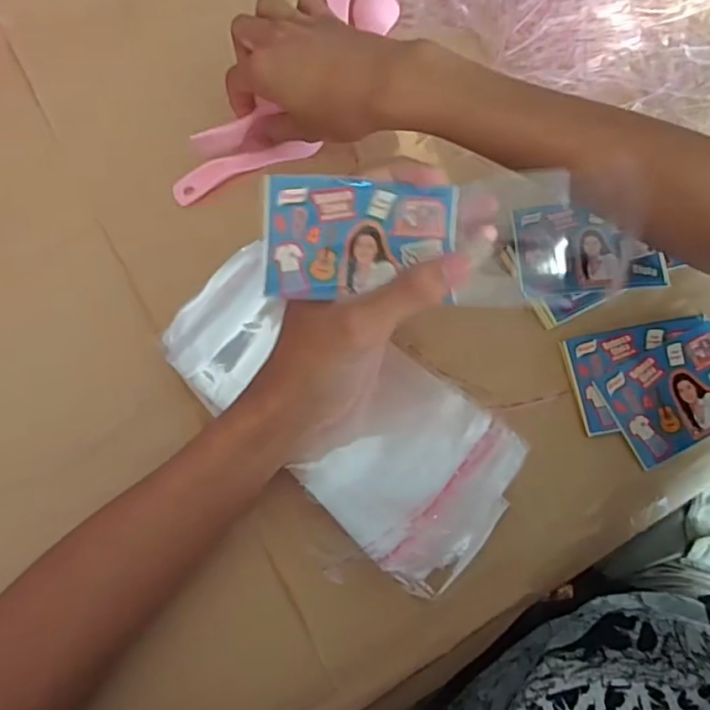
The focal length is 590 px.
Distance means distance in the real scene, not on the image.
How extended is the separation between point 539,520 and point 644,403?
0.307 ft

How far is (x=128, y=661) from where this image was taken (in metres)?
0.341

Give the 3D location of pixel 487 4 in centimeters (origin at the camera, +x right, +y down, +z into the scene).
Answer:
(10.0, -26.4, 42.9)

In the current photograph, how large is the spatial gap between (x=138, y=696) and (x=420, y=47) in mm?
390

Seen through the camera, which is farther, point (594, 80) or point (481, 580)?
point (594, 80)

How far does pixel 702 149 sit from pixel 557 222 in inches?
4.35

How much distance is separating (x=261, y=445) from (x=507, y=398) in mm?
154

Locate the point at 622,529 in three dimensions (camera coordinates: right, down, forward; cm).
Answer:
(15.6, 10.2, 34.2)

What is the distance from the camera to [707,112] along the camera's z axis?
40.1 centimetres

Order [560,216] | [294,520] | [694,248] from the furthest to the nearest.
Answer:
[560,216], [294,520], [694,248]

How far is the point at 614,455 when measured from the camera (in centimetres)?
34.8

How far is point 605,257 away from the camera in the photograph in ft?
1.200

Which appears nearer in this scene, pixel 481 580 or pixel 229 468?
pixel 229 468

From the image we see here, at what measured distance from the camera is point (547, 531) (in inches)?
13.61

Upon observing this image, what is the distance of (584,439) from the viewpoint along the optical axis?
351 millimetres

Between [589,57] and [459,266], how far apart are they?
25.8 cm

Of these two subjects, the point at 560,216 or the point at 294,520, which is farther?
the point at 560,216

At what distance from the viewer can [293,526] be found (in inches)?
13.31

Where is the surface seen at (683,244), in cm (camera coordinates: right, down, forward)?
(16.2, -5.4, 28.0)

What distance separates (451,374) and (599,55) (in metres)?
0.259

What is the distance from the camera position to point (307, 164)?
1.362 feet

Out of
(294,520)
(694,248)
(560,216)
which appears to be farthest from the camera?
(560,216)

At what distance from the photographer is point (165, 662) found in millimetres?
349
